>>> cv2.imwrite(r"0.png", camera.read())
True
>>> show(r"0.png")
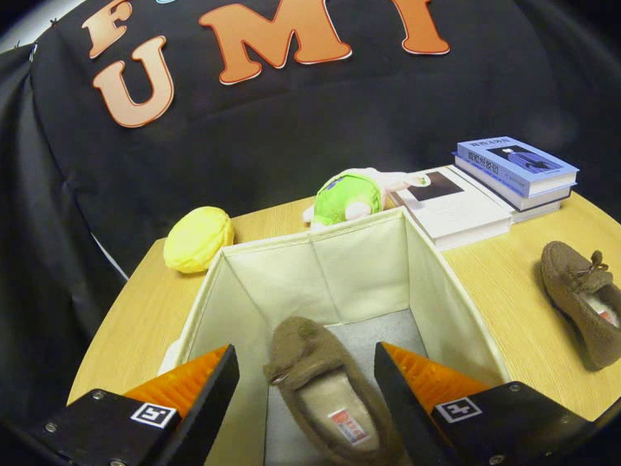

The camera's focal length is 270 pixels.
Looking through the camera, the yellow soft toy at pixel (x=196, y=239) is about 20.2 inches away.
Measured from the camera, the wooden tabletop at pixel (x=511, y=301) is 10.8 inches away.
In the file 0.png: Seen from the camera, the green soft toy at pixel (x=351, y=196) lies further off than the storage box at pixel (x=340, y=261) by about 6.3 inches.
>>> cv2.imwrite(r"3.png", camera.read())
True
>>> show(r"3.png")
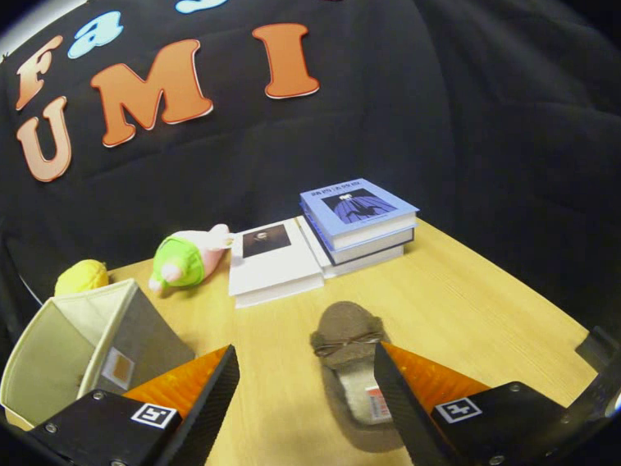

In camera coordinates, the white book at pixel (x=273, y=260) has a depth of 19.3 inches.
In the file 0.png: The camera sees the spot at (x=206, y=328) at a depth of 7.5 inches.
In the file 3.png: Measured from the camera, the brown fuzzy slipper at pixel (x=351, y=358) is 8.8 inches away.
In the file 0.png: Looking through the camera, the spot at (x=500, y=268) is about 12.9 inches away.
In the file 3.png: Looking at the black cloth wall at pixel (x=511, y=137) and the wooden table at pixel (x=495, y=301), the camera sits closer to the wooden table.
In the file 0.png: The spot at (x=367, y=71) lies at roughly 23.0 inches from the camera.
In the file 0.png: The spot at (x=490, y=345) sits 4.1 inches from the camera.
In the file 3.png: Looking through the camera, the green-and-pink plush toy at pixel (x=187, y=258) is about 18.0 inches away.
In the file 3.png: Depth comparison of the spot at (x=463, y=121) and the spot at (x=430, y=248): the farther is the spot at (x=463, y=121).
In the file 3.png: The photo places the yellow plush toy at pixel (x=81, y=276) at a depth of 18.8 inches.
